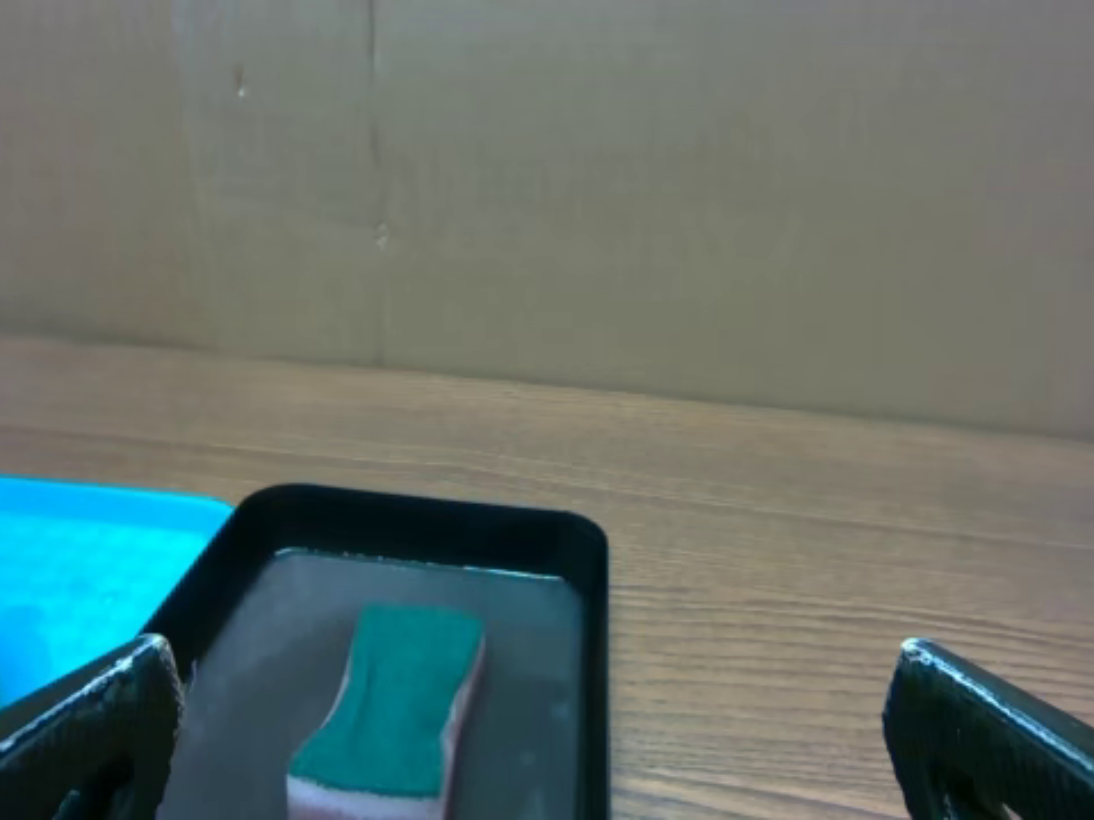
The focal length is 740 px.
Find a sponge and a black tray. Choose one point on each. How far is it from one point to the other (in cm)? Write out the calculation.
Sponge: at (370, 771), depth ≈ 25.1 cm
Black tray: at (345, 545), depth ≈ 39.8 cm
Gap in the image plane ≈ 6.7 cm
Depth gap = 39.8 - 25.1 = 14.7 cm
Total distance = √(gap in the image plane² + depth gap²) = √(6.7² + 14.7²) = 16.2 cm
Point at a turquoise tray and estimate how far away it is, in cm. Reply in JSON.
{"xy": [46, 559], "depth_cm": 38.1}
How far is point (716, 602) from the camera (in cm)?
39.2
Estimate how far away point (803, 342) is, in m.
0.589
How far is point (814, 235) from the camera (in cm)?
54.9
